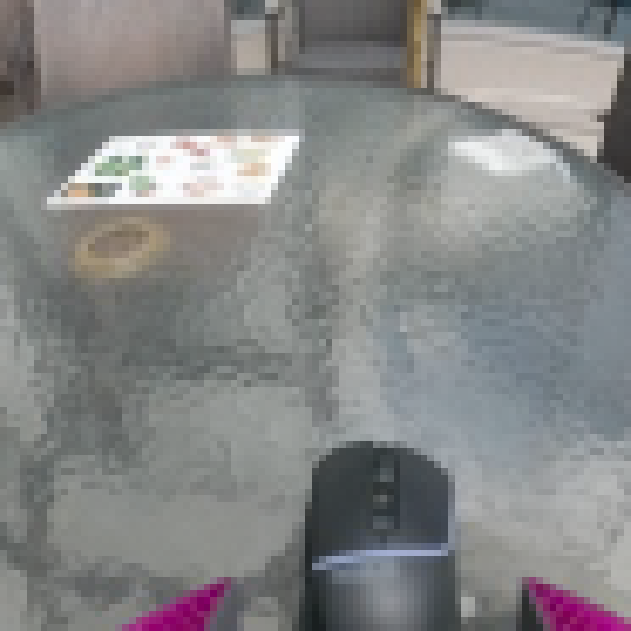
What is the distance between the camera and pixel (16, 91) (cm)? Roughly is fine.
Roughly 226 centimeters from the viewpoint.

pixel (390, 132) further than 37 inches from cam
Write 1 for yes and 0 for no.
0

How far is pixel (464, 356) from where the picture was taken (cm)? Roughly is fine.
It's about 33 centimeters away.

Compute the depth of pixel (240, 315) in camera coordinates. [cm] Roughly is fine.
About 36 centimeters.

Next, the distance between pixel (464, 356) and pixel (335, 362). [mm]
Just about 73 millimeters.

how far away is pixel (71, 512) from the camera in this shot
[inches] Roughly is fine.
Close to 10 inches.

